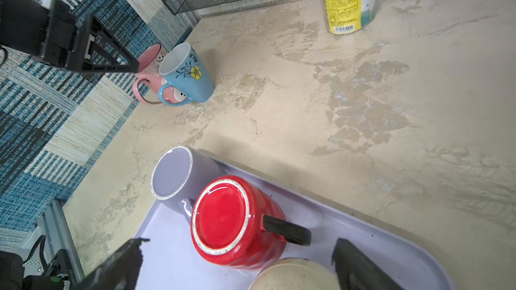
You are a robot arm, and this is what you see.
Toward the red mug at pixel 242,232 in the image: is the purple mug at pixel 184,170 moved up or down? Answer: down
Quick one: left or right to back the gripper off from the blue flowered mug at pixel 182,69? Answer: right
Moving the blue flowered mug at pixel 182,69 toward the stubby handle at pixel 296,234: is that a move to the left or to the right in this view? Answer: right
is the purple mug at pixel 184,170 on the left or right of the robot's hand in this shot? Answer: left
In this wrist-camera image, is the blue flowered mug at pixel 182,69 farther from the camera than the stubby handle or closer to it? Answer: farther
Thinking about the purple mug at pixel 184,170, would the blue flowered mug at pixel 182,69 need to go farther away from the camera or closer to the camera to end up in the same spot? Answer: closer
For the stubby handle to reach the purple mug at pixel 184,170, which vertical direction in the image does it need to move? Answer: up
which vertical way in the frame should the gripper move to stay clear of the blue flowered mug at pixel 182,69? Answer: down
